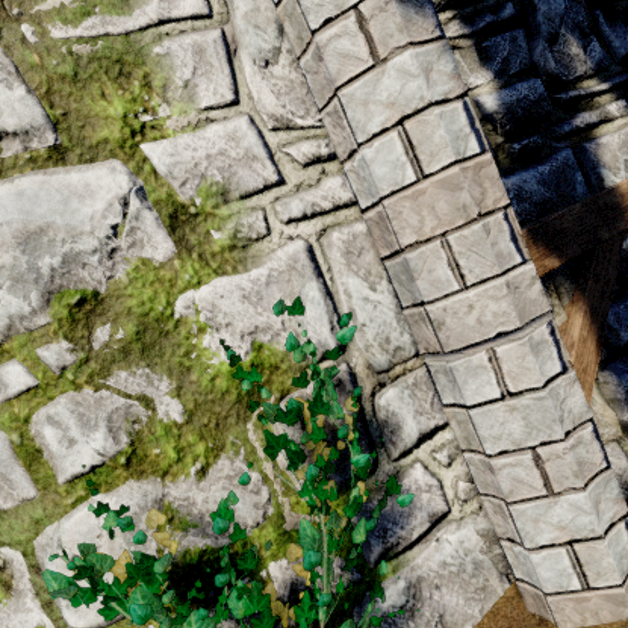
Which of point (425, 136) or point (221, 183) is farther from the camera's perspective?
point (221, 183)

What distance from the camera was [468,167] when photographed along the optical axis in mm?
2043

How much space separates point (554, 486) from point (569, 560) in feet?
1.23

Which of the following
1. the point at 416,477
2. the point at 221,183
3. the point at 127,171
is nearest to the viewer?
the point at 127,171

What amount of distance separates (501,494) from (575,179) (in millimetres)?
1963

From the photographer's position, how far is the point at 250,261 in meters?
2.25

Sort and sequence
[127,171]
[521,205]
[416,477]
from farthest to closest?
1. [521,205]
2. [416,477]
3. [127,171]

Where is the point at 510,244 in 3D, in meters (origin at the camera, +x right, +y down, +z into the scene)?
(0.83, -0.29, 2.09)

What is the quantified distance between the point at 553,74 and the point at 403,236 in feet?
6.20

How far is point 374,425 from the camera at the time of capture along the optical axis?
2.39 m

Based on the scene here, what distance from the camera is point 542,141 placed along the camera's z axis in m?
3.09

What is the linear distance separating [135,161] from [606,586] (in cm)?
280

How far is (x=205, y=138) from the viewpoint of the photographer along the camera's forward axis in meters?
2.24

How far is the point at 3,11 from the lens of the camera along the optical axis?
6.50 feet

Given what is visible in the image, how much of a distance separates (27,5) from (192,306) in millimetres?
1364

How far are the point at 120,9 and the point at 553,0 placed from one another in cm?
259

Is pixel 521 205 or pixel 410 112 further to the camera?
pixel 521 205

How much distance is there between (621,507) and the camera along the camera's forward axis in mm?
2154

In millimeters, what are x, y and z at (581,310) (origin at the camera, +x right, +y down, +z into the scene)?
(1522, -9, 2780)

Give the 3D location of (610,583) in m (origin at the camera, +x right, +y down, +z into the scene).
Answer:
(1.33, 1.21, 2.11)

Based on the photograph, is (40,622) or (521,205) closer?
(40,622)

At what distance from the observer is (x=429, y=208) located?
81.3 inches

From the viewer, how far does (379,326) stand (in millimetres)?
2468
